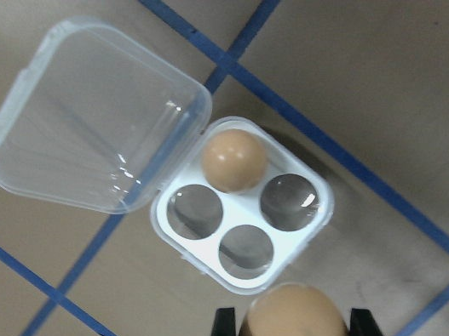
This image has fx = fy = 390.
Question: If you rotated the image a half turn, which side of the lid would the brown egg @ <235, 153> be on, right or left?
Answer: left

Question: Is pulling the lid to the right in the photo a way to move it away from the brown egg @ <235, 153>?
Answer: no

